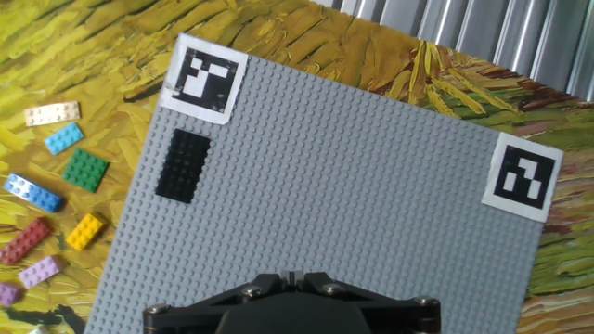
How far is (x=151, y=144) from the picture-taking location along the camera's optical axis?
38.5 centimetres

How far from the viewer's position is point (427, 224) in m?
0.378

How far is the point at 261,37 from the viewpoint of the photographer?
390mm

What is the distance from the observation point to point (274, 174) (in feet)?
1.255

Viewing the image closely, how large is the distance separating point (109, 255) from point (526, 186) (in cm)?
38.1

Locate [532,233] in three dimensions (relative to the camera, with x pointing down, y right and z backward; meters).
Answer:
(0.062, 0.208, -0.377)

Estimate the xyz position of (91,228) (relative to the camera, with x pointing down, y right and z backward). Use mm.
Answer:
(59, -188, -380)

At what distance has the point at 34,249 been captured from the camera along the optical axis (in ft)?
1.255

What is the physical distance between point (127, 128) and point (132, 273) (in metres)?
0.131

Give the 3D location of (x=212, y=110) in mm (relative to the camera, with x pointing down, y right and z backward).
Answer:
(-48, -81, -386)

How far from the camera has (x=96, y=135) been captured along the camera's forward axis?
15.25 inches

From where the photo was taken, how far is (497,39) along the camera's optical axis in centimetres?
38.8

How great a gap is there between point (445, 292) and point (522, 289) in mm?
69

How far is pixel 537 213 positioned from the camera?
0.377m

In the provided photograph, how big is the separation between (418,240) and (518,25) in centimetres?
21.8

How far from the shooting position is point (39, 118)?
38.8 centimetres

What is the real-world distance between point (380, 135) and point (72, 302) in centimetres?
31.6

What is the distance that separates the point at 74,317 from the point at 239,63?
0.898 ft
